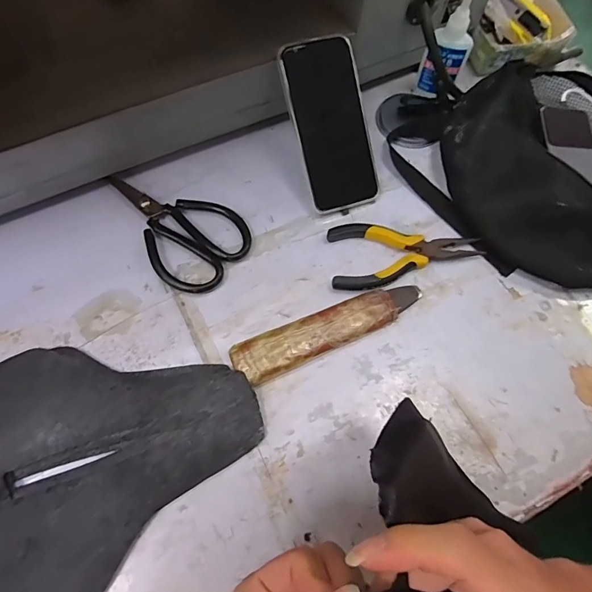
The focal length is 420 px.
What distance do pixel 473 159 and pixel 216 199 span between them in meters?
0.271

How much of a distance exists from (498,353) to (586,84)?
35.1 cm

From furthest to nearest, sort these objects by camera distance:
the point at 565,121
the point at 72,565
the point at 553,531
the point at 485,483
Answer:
1. the point at 553,531
2. the point at 565,121
3. the point at 485,483
4. the point at 72,565

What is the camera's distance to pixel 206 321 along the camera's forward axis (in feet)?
1.331

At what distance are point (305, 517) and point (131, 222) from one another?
0.325 meters

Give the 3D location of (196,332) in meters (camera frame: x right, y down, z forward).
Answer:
(-0.095, 0.034, 0.400)

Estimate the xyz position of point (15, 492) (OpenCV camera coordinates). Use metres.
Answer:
(-0.223, 0.156, 0.335)

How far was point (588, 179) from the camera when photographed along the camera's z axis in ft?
1.347

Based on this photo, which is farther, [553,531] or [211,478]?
[553,531]

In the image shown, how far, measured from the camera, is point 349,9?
16.71 inches

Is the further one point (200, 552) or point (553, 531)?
point (553, 531)

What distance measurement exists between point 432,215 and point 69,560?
17.76 inches

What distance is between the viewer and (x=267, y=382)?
38.5 cm

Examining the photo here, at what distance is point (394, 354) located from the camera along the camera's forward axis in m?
0.399

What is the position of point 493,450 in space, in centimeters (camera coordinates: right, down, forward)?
(17.3, 13.5, 36.8)

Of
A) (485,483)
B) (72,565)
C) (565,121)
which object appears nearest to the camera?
(72,565)

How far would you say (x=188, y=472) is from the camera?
343mm

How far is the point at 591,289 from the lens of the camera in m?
0.423

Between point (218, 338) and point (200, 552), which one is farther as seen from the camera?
point (218, 338)

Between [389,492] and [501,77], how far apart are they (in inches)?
16.64

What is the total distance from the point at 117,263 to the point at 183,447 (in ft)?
0.638

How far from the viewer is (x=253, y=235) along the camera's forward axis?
0.441m

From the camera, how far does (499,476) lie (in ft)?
1.180
